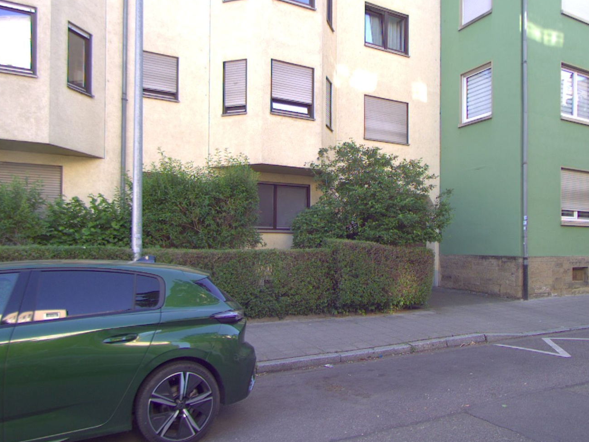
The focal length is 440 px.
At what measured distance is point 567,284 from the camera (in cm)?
1273

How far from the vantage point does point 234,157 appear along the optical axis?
1087cm

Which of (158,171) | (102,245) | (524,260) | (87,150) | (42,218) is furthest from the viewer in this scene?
(524,260)

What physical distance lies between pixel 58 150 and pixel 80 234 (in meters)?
2.67

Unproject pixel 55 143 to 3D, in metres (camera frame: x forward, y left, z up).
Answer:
(9.06, 4.70, 1.45)

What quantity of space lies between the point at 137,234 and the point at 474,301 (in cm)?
793

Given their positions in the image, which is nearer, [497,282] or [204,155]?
[204,155]

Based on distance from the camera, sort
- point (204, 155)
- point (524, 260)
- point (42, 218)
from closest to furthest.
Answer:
point (42, 218) → point (204, 155) → point (524, 260)

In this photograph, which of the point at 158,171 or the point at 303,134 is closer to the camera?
the point at 158,171

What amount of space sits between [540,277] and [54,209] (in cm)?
1205

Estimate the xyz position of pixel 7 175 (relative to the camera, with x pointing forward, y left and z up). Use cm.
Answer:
(802, 498, 75)

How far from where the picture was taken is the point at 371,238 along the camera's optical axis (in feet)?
31.8

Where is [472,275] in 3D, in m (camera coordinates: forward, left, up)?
(13.03, -5.33, -1.55)

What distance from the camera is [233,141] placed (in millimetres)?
10905

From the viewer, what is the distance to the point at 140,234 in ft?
27.9

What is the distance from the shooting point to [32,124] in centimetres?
874

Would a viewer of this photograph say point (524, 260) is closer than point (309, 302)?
No

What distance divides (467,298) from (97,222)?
8.76 meters

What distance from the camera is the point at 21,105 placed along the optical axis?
864cm

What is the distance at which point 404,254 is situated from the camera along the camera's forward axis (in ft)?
31.0

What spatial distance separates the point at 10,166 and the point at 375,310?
8104mm

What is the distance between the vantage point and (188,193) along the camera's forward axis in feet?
29.1

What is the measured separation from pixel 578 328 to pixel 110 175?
1035 cm
